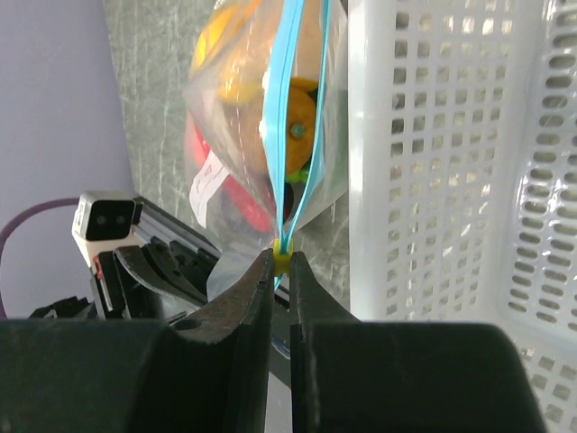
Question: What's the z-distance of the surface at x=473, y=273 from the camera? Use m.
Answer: Approximately 0.218 meters

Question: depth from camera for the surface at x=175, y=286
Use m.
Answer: Approximately 0.297 meters

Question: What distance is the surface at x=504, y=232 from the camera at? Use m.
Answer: Approximately 0.213 meters

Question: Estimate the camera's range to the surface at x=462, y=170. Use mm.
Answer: Approximately 185 millimeters

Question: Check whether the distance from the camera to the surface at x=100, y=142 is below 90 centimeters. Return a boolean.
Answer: True

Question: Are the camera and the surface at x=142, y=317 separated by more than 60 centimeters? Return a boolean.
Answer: False

